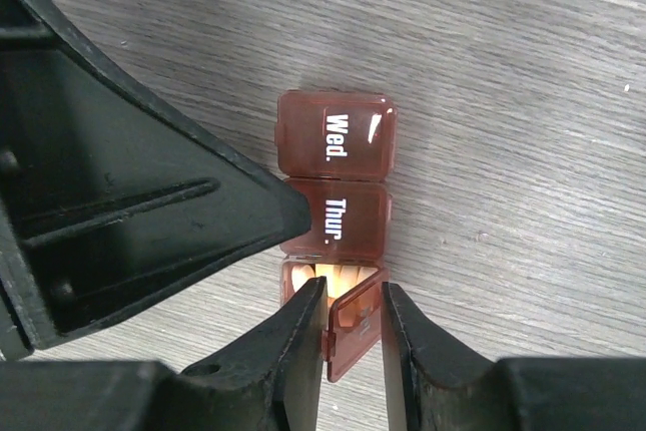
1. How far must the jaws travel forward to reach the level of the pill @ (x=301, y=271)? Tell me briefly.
0.4in from the fingertips.
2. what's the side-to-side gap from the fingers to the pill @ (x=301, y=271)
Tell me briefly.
About 0.7in to the left, I think.
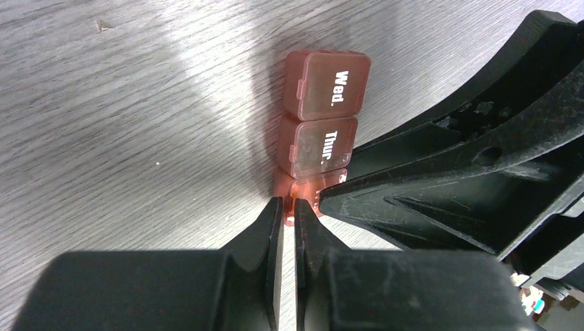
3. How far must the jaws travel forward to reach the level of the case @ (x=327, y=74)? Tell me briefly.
1.1in from the fingertips.
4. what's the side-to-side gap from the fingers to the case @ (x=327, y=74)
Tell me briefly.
About 0.7in to the right, I think.
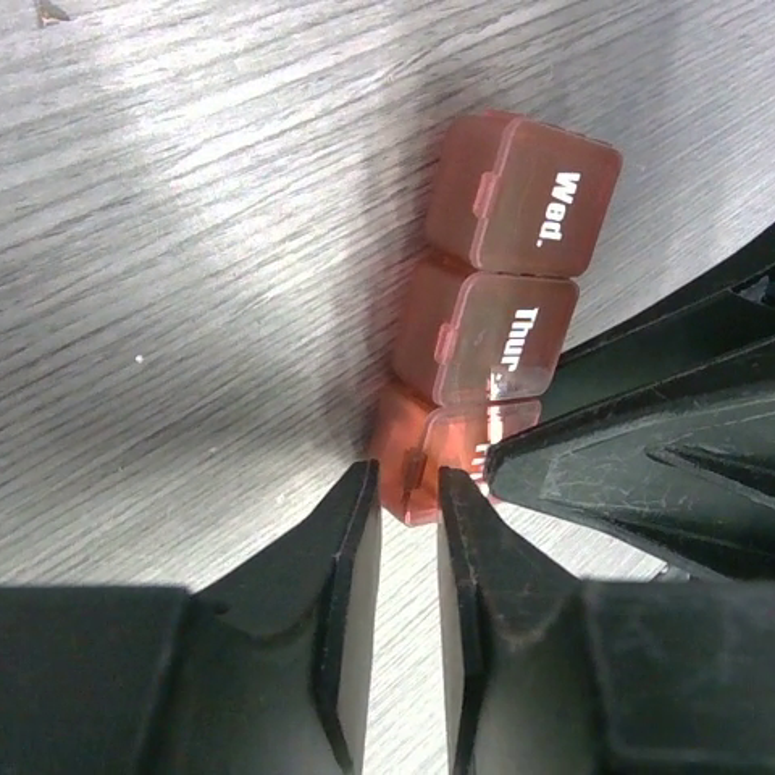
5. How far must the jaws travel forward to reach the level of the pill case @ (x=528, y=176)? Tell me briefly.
1.3in from the fingertips.
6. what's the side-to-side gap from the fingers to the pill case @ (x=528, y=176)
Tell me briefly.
About 1.0in to the right, I think.
